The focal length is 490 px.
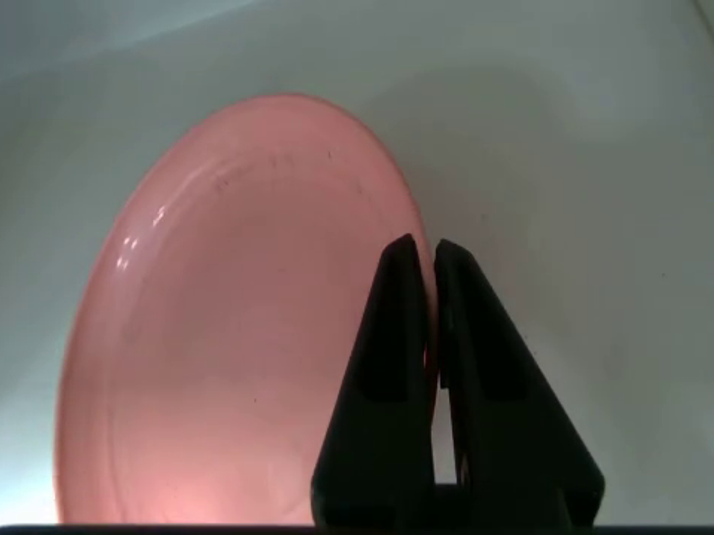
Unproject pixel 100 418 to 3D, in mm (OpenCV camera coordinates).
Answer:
(-95, 56, 185)

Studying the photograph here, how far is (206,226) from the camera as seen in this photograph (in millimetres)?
184

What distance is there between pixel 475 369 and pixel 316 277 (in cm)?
8.0

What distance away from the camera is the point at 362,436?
7.3 cm

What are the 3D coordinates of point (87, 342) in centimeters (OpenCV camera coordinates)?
(-10.5, 2.9, 19.5)

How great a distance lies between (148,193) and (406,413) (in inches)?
6.27

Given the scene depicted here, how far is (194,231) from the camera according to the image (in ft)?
0.613

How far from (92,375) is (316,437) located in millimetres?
100

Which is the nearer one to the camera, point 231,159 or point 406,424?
point 406,424

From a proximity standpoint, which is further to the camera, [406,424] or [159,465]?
[159,465]

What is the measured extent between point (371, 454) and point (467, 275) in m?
0.044

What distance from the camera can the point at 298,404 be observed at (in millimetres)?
152

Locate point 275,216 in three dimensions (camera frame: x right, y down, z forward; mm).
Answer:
(-27, -17, 166)

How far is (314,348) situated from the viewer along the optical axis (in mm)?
152

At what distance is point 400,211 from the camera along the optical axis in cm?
12.8

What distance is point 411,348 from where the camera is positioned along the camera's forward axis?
89 mm

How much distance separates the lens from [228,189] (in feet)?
0.585

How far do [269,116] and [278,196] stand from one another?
0.027m

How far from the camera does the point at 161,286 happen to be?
7.53 inches

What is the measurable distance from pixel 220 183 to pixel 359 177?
64 mm

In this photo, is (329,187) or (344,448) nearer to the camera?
(344,448)
